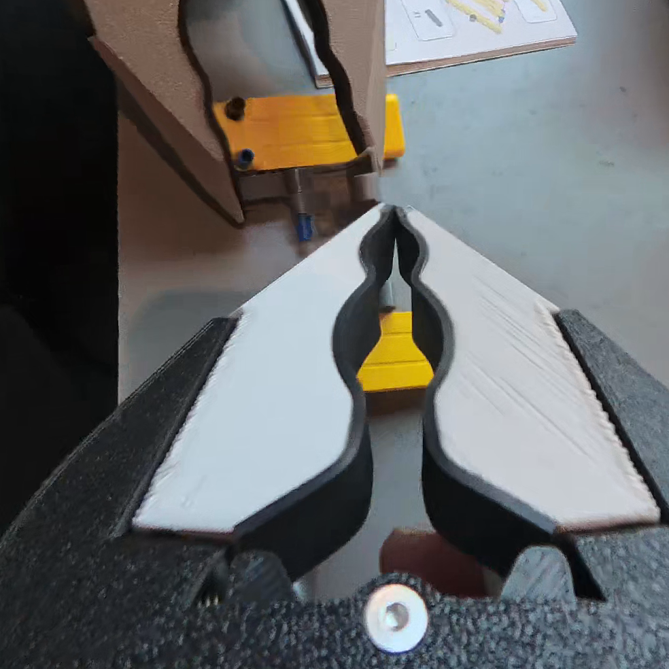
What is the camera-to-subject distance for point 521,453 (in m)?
0.072

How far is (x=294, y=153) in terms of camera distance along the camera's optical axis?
0.182 meters

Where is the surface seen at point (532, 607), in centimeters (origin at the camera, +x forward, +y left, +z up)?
(5.4, -2.0, -2.6)

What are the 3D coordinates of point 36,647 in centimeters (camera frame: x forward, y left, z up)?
(6.1, 2.8, -2.9)

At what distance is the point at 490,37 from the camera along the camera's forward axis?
0.720ft

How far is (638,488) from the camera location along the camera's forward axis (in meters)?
0.066

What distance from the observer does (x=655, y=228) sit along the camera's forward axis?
8.17 inches

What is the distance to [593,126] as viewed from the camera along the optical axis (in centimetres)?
21.6

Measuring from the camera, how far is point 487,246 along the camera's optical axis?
199 millimetres

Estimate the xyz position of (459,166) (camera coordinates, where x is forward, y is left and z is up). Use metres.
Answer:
(0.205, -0.051, 0.067)

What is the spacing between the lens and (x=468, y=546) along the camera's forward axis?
0.077 meters

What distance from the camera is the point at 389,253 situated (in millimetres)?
126
